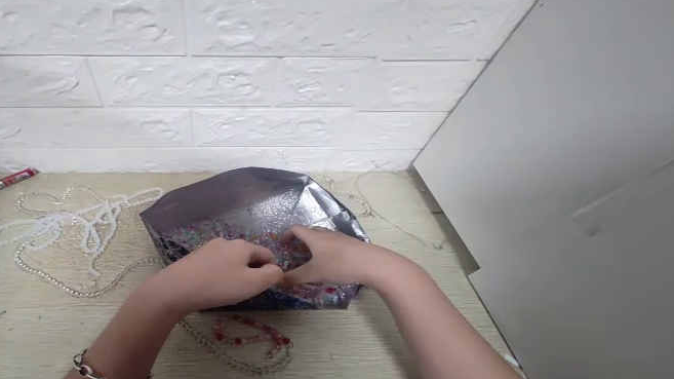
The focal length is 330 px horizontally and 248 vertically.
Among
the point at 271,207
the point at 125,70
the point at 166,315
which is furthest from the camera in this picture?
the point at 271,207

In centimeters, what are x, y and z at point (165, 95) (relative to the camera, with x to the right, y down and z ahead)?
(-18.5, -14.3, 33.5)

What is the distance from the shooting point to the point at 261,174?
366mm

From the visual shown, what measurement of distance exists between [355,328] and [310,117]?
1.031 ft

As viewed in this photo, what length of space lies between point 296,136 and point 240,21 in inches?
7.37

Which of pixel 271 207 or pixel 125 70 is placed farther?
pixel 271 207

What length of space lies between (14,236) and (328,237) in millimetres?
352

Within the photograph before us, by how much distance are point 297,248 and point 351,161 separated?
0.21m

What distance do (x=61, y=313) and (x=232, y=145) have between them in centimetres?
32.3

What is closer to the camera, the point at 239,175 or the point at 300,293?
the point at 300,293

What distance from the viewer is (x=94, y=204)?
13.52 inches

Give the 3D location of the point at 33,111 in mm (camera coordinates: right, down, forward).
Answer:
(-343, -125, 299)

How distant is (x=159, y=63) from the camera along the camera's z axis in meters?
0.31

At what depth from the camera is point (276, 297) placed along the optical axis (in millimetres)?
282

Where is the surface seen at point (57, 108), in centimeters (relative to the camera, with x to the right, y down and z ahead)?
(-31.2, -12.9, 30.5)

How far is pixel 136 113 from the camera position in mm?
343

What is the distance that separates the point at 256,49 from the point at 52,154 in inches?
12.68

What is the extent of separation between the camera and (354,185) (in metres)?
0.50

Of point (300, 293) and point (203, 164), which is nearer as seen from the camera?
point (300, 293)

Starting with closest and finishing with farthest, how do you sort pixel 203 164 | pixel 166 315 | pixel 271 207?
pixel 166 315, pixel 271 207, pixel 203 164

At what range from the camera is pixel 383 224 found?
17.96 inches

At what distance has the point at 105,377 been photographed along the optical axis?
15.8 centimetres

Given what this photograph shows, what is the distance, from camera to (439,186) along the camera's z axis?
47.9 cm
